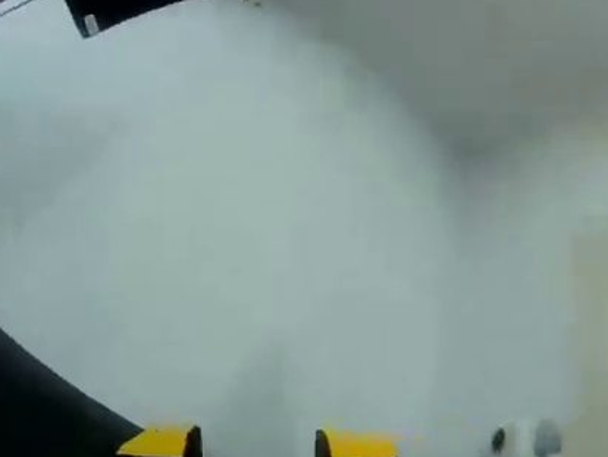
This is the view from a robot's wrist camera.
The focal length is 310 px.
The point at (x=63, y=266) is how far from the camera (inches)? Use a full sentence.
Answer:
From the viewpoint of this photo, the point at (x=63, y=266) is 18.9 inches away.
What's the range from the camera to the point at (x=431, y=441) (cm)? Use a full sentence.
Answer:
The point at (x=431, y=441) has a depth from the camera of 72.9 centimetres.
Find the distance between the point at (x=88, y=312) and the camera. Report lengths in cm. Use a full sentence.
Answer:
The point at (x=88, y=312) sits 47.9 centimetres from the camera.
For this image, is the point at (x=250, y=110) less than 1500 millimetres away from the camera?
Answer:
Yes.
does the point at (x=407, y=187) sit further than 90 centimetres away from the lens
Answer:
Yes.
